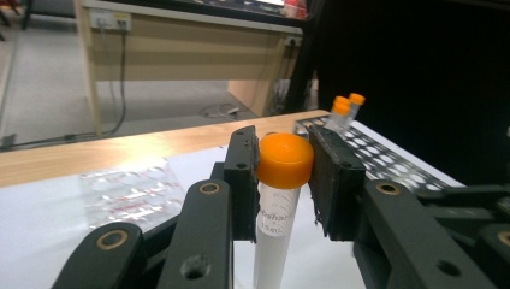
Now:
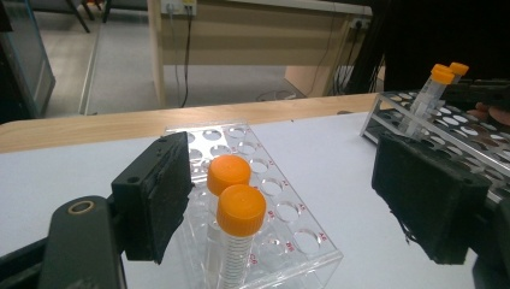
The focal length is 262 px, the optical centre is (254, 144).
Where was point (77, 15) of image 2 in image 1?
out of view
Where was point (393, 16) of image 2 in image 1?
[321, 37]
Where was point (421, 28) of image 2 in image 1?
[344, 49]
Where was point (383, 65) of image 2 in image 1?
[315, 79]
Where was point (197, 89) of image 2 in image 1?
[137, 104]
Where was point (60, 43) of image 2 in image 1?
out of view
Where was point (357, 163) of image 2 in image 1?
hidden
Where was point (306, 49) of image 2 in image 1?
[245, 65]
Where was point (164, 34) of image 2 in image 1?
[95, 49]
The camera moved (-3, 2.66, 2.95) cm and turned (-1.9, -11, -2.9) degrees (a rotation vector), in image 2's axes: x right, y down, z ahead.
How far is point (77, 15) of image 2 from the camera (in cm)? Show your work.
Match in image 1: out of view, so can't triangulate
Depth ~ 267.9 cm
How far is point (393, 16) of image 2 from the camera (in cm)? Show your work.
Match in image 1: (321, 37)
Lens distortion: small
Without the rotation = (321, 37) rotated by (1.9, 11, 2.9) degrees = (386, 23)
Disparity in x = 386 - 393 = -7 px, too small to triangulate
Depth ~ 130.0 cm
